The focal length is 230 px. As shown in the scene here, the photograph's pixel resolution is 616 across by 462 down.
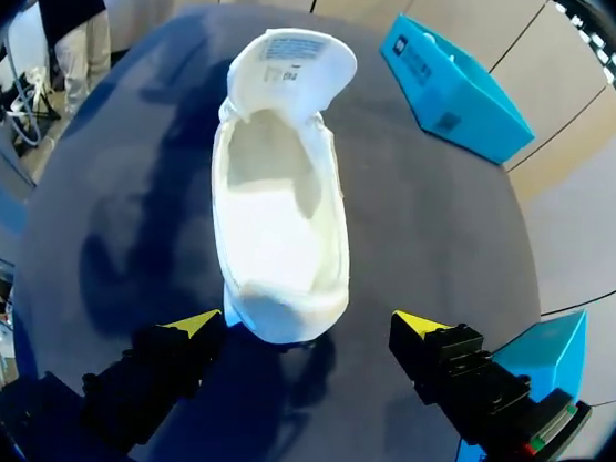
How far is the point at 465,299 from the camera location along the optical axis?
0.262 metres

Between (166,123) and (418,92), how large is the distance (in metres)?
0.448

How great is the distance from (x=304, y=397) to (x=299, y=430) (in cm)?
3.9

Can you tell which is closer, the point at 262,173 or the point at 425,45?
the point at 262,173

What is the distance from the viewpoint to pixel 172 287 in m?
0.185

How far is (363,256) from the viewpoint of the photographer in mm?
246

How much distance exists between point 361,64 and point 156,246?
52.8cm

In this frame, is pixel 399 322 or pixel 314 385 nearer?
pixel 399 322

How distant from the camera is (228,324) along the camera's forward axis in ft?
0.586

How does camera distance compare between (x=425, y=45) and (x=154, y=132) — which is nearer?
(x=154, y=132)

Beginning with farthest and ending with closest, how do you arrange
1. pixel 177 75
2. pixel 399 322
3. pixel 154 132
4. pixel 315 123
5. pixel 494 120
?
1. pixel 494 120
2. pixel 177 75
3. pixel 154 132
4. pixel 315 123
5. pixel 399 322

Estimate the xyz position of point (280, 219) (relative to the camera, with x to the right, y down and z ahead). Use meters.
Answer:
(-0.025, -0.010, 0.218)

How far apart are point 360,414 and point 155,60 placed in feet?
2.103

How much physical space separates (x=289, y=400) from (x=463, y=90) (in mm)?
485

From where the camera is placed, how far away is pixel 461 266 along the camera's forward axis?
27.9 centimetres

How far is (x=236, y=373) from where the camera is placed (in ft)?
0.566

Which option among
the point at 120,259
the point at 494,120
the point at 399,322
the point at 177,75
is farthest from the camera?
the point at 494,120

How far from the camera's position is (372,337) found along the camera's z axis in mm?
215

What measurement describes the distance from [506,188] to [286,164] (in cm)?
54.5

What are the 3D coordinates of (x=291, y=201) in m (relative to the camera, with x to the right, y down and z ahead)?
(-0.015, -0.029, 0.224)

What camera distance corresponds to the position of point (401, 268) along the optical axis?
0.252m

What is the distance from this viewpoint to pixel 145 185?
21.0cm

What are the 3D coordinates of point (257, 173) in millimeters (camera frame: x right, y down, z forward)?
(-50, -57, 222)
